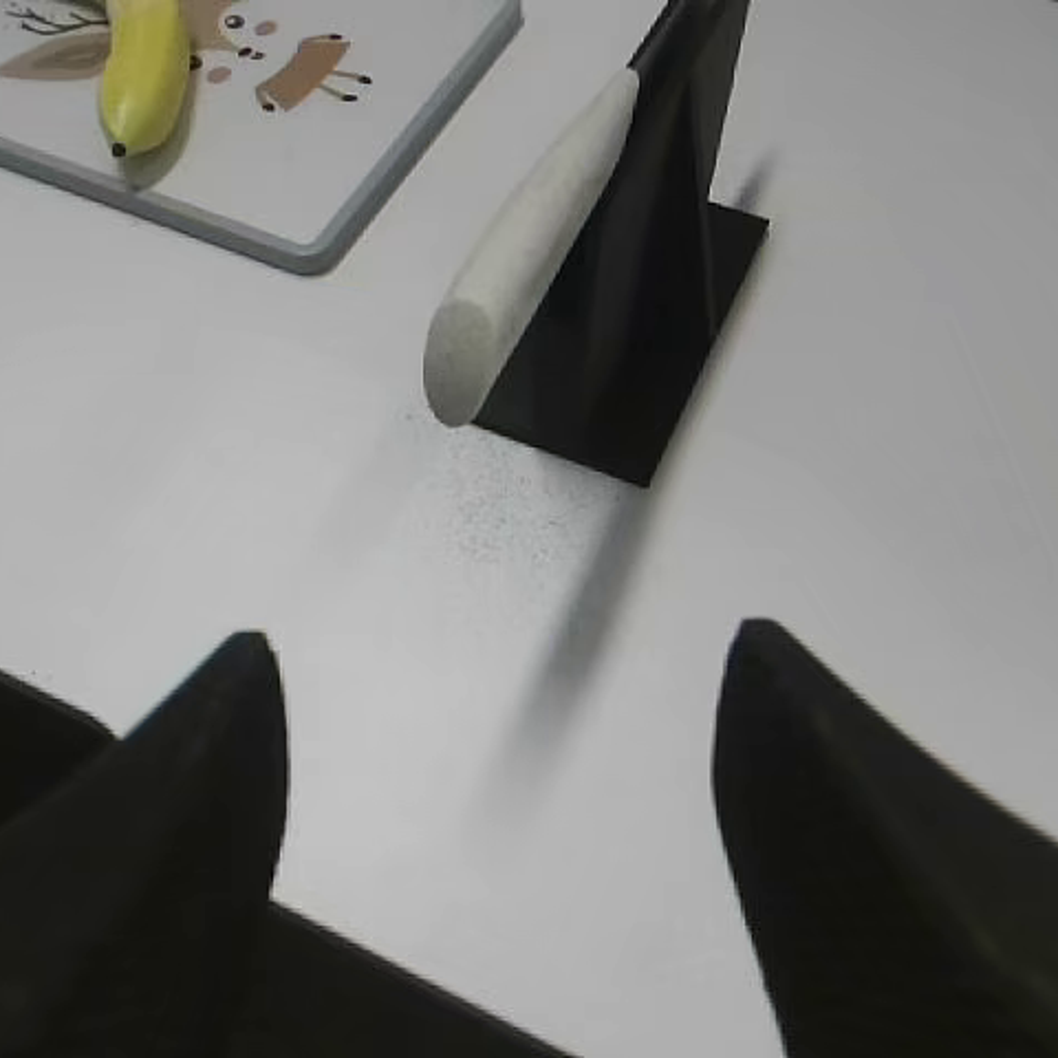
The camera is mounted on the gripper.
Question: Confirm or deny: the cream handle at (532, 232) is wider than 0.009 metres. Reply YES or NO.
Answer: YES

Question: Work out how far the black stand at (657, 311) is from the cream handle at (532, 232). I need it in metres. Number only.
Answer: 0.161

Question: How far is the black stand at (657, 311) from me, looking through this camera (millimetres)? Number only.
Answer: 428

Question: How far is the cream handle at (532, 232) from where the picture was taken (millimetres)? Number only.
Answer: 276

